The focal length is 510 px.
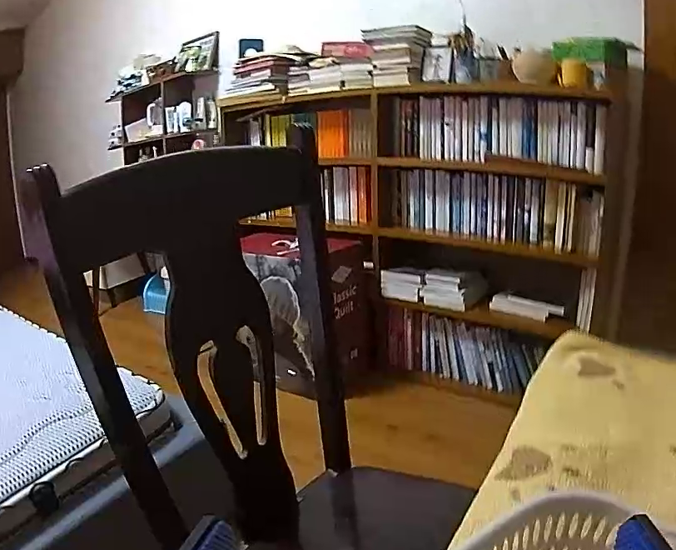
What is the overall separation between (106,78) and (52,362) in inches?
105.35

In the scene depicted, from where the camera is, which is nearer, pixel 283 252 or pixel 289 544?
pixel 289 544

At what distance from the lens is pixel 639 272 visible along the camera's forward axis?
154.5cm

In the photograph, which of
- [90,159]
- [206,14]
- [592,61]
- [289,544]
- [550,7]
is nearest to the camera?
[289,544]

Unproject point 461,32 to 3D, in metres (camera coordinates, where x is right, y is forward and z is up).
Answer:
(0.376, 1.578, 0.840)

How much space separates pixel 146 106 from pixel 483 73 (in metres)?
2.089

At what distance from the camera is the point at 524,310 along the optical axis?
1.670 meters

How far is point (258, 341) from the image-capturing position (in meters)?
0.681

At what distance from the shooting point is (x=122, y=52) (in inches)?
123.30

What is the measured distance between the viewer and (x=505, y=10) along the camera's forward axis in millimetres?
1614

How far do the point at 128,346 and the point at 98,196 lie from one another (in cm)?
221.5

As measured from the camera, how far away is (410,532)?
2.162 feet

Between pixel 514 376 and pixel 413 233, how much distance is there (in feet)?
2.059

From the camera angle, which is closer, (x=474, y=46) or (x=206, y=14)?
(x=474, y=46)

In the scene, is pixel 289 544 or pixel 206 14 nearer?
pixel 289 544

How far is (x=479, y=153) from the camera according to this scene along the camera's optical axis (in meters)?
1.644

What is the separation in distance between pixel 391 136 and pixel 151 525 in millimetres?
1567

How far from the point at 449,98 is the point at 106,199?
1408 millimetres

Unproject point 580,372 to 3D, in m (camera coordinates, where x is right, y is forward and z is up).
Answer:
(0.222, 0.427, -0.084)

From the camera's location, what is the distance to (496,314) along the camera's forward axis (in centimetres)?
169.7

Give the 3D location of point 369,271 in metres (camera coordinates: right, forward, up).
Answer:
(0.117, 1.945, 0.014)

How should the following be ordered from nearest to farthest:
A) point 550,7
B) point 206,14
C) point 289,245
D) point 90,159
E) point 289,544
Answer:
point 289,544 < point 550,7 < point 289,245 < point 206,14 < point 90,159

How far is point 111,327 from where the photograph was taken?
2.769 meters
